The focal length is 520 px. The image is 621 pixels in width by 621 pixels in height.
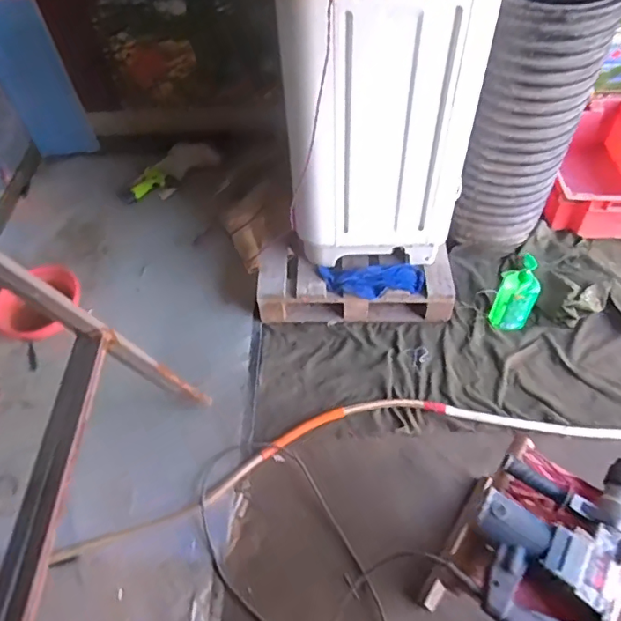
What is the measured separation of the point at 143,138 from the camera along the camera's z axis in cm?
198.5

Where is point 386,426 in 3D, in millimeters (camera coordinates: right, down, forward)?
(192, 290, 1362)

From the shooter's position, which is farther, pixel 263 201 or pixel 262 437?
pixel 263 201

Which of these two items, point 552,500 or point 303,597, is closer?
point 552,500

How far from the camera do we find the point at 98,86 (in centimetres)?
180.0

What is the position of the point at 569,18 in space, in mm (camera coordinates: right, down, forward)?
(528, -597, 1011)

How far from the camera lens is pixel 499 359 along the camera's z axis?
4.662ft

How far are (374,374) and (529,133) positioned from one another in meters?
0.73

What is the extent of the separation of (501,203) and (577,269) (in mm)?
336

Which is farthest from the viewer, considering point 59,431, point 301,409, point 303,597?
point 301,409

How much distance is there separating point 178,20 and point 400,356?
129.8cm

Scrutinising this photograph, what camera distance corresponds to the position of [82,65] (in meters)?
1.74

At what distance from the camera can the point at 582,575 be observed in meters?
0.86

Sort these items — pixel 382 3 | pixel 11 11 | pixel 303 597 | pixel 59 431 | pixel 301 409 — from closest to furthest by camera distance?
pixel 382 3, pixel 59 431, pixel 303 597, pixel 301 409, pixel 11 11

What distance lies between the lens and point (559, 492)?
94.2cm

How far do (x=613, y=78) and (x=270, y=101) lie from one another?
1.18 meters

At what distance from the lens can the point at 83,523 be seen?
1.27 meters

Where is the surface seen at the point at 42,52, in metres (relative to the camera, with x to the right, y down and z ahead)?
(-0.936, -0.901, 1.702)

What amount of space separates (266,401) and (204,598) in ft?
1.50

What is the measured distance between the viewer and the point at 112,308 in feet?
5.58

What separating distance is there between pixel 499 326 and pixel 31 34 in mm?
1781

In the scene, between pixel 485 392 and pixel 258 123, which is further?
pixel 258 123

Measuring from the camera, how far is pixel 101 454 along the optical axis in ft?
4.21
